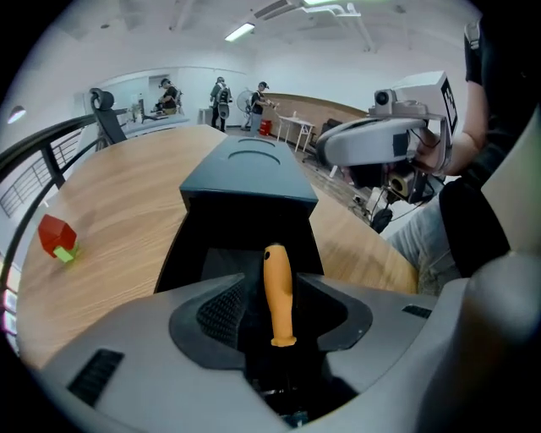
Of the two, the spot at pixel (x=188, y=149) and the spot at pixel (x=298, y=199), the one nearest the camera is the spot at pixel (x=298, y=199).
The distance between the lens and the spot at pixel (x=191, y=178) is 129 millimeters.
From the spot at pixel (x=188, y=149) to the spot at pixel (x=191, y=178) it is 353 millimeters.
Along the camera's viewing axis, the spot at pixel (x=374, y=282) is 150 millimeters out.
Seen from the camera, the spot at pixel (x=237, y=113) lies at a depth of 4241 millimeters.
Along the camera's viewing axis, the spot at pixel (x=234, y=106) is 4003 millimeters out.
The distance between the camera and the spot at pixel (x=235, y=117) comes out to 4294 millimeters.
